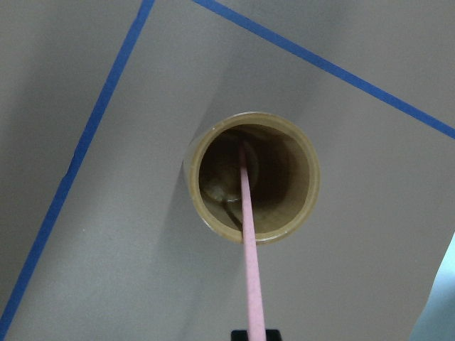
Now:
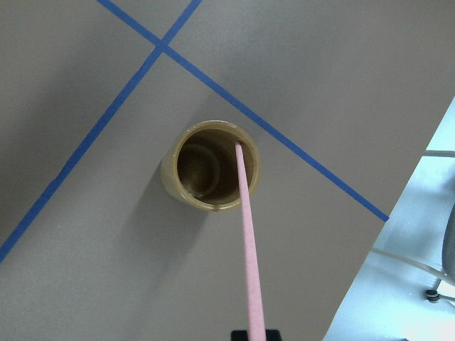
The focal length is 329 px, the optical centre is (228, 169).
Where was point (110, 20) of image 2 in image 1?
out of view
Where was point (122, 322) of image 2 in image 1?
[180, 326]
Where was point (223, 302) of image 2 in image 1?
[294, 287]
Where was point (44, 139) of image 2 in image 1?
[42, 130]
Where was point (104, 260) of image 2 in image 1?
[144, 260]
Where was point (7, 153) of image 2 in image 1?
[3, 154]
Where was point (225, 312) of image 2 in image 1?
[297, 297]
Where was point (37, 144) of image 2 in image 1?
[35, 137]
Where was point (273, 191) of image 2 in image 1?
[335, 142]
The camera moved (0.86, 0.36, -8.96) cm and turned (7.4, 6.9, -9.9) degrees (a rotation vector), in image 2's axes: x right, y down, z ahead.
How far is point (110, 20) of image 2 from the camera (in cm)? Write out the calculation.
In image 1: out of view, so can't triangulate
Estimated depth ≈ 39.2 cm
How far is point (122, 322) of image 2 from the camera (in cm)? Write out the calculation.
In image 1: (180, 326)
Lens distortion: small
Without the rotation = (180, 326) rotated by (-7.4, -6.9, 9.9) degrees = (100, 372)
Shift in y = 372 − 322 = 50 px
Pixels from centre = 372 − 169 = 203 px
Depth = (focal length × move down − pixels from centre × move ahead) ÷ shift = (329 × 0.36 − 203 × (-8.96)) ÷ 50 = (118.44 − (-1818.88)) ÷ 50 = 1937.32 ÷ 50 = 38.7 cm
